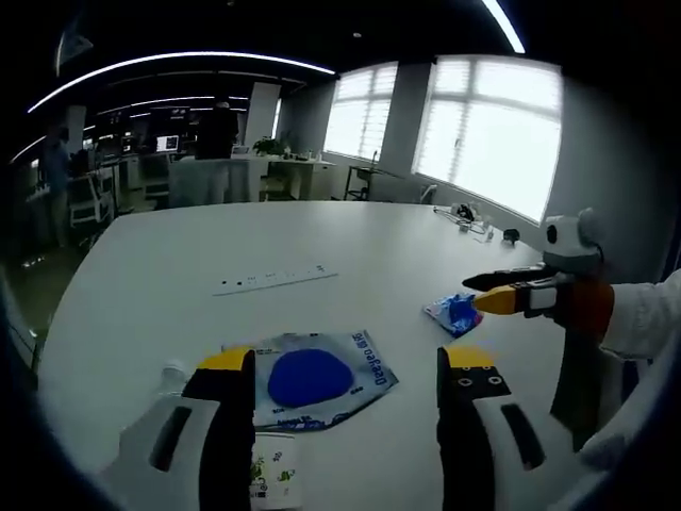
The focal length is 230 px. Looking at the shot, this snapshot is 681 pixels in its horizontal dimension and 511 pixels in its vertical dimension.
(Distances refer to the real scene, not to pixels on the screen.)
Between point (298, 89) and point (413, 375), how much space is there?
22.513ft

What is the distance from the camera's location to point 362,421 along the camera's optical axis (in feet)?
0.741

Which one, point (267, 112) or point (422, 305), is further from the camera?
point (267, 112)

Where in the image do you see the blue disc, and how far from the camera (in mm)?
(314, 375), 254 mm

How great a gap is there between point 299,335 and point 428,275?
17.36 inches

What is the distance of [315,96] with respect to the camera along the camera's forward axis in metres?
4.404

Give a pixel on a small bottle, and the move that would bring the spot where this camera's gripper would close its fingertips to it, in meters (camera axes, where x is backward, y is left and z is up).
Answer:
(173, 373), offset (-0.054, 0.203, -0.093)

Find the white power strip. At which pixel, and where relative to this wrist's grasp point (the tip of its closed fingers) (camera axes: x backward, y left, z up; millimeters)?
[275, 280], offset (-338, 151, -9)

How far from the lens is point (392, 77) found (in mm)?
2705

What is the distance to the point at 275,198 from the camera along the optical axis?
397.3 centimetres

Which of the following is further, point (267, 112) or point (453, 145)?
point (267, 112)

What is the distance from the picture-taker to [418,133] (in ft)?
8.304

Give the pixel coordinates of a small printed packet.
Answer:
(271, 468)

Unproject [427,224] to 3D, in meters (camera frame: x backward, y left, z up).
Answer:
(-1.116, -0.421, 0.151)

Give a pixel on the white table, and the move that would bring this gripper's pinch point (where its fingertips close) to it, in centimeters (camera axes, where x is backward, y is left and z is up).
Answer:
(160, 266), offset (-27.4, 44.4, 1.7)

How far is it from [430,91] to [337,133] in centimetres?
218.4

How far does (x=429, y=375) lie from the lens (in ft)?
0.999

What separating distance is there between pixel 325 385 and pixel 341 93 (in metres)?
4.917

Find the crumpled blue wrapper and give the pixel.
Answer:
[451, 312]

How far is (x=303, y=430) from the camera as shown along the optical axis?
0.660 feet

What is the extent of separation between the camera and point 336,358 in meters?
0.285

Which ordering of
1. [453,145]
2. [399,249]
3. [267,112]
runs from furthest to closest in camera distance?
[267,112] → [453,145] → [399,249]

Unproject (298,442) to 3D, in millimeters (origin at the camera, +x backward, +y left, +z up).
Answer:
(-185, 56, -218)
